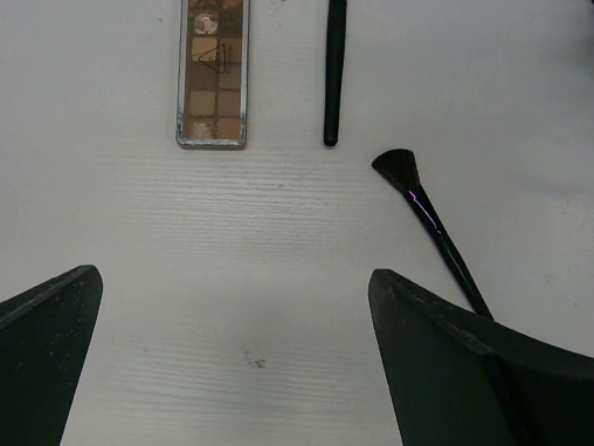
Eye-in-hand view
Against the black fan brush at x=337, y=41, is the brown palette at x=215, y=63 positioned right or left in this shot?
left
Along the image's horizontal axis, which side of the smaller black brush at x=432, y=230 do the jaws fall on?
left
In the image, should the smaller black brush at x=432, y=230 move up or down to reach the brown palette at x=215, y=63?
up
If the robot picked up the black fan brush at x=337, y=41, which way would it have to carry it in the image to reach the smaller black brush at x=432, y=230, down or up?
down
